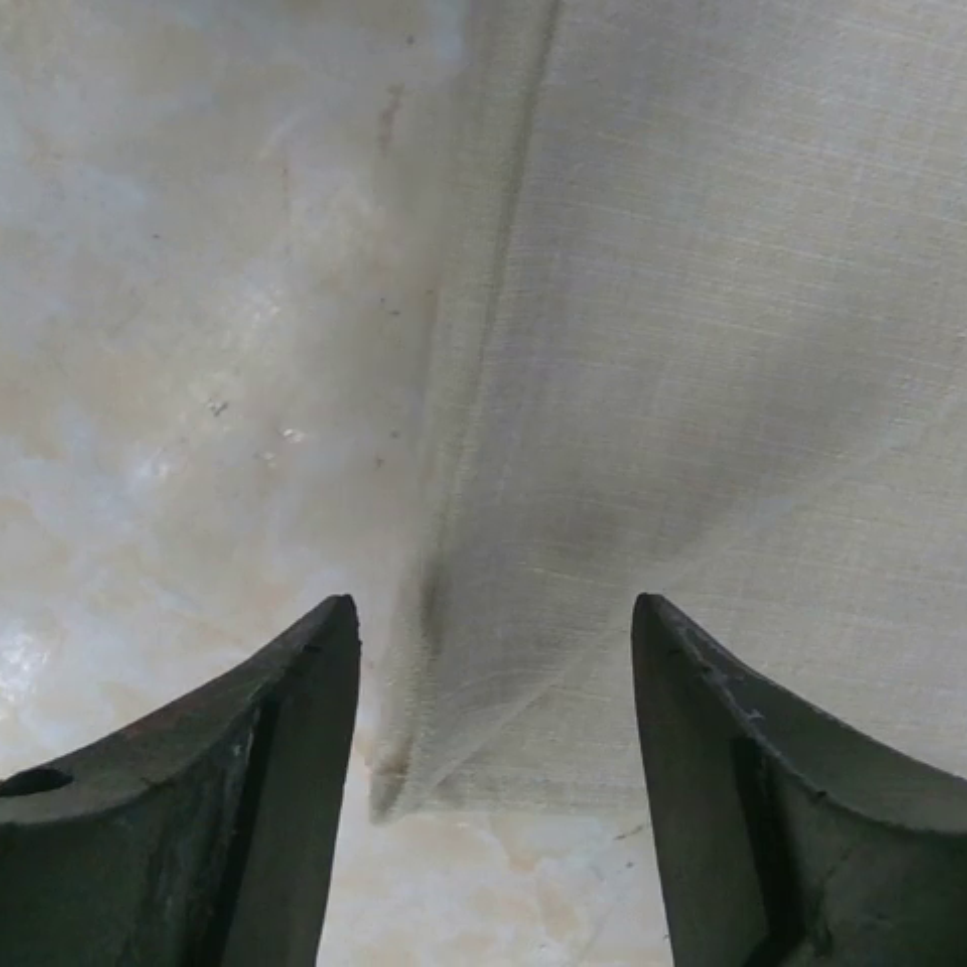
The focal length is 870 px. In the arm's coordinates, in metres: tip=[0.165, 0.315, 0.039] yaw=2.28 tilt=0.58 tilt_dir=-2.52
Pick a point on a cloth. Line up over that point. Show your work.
Cloth: at (899, 381)
Going straight down, the gripper lands at: (489, 555)
Gap right in the image ≈ 0.077 m
Gap up in the image ≈ 0.035 m
Image right, in the arm's axes = (cos(yaw), sin(yaw)) = (cos(2.28), sin(2.28)) = (-0.651, 0.759)
Image up, in the arm's axes = (-sin(yaw), cos(yaw)) = (-0.759, -0.651)
Move = gap right · image right + gap up · image up = 0.077 · (-0.651, 0.759) + 0.035 · (-0.759, -0.651) = (-0.077, 0.036) m
Goal = tip + move = (0.165, 0.315) + (-0.077, 0.036) = (0.088, 0.351) m
Length of the move = √((-0.077)² + 0.036²) = 0.085 m
Lined up before the move (within 0.02 m)? 0.085 ≥ 0.02, so no
